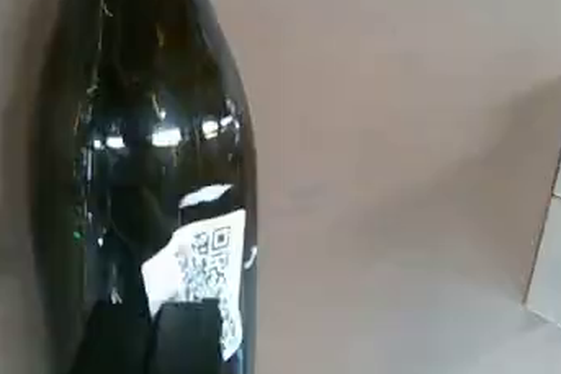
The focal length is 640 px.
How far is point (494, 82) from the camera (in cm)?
39.9
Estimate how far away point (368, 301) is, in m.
0.402
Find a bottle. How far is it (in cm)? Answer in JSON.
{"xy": [143, 134], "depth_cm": 19.8}
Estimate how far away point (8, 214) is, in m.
0.261
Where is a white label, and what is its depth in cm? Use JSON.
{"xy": [197, 267], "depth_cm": 20.7}
